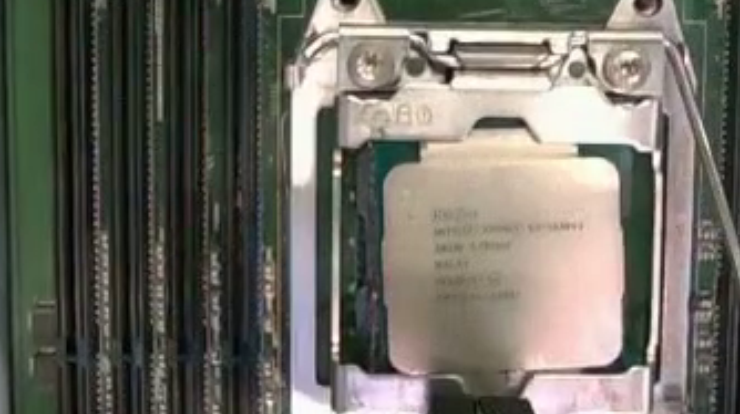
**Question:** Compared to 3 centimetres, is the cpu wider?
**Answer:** Yes

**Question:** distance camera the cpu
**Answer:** ~16.0 centimetres

